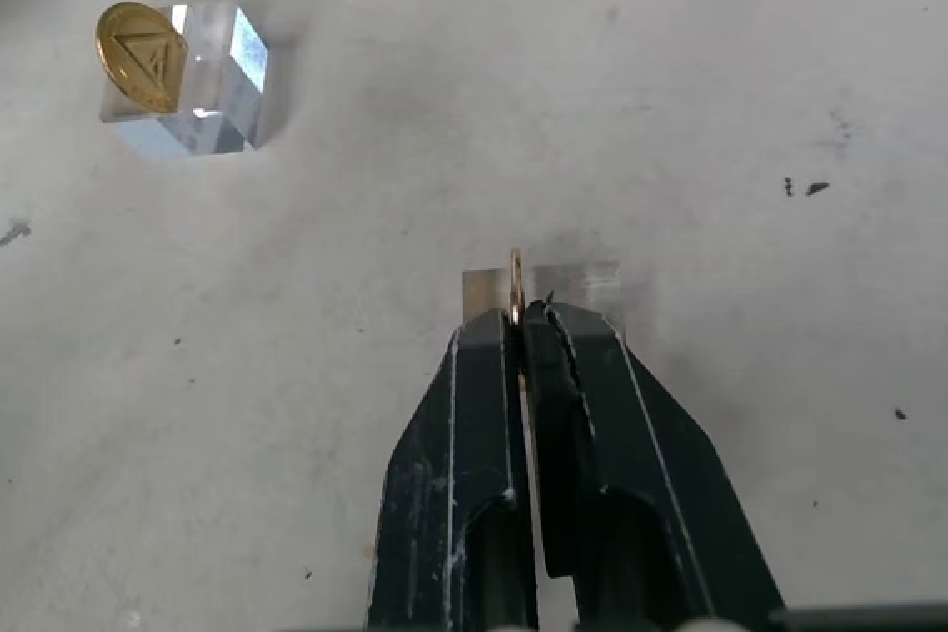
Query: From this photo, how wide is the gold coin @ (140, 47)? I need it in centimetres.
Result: 1.8
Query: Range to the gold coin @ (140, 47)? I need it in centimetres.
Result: 14.0
